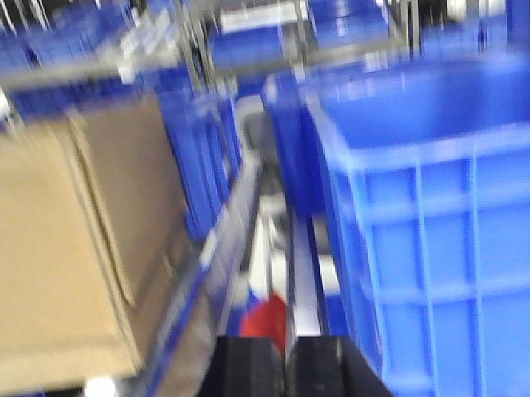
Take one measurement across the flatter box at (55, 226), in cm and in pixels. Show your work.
Physical size ≈ 19.9 cm
Edge pixels: (40, 125), (80, 382)
Apparent size = sqrt((80 - 40)^2 + (382 - 125)^2) = 260 px
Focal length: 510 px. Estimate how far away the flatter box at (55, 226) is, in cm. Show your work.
Depth = focal length * physical size / apparent size = 510 * 19.9 / 260 = 39.0 cm
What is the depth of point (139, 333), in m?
0.419
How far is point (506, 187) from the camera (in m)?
0.259
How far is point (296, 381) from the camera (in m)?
0.094
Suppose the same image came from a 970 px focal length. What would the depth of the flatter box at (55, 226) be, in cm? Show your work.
Depth = focal length * physical size / apparent size = 970 * 19.9 / 260 = 74.2 cm
